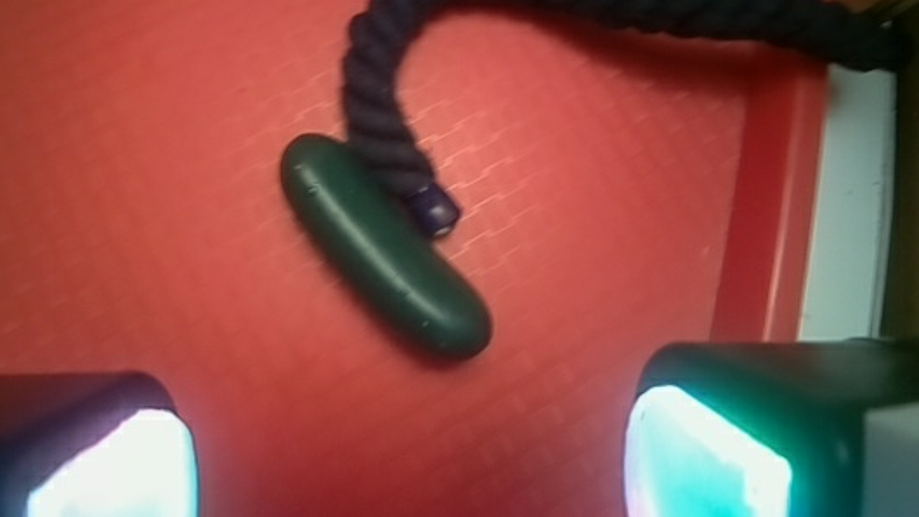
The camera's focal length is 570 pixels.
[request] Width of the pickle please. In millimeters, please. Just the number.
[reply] 24
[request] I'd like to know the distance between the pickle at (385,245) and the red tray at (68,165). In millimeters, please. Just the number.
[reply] 100
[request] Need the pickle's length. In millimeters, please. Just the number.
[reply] 74
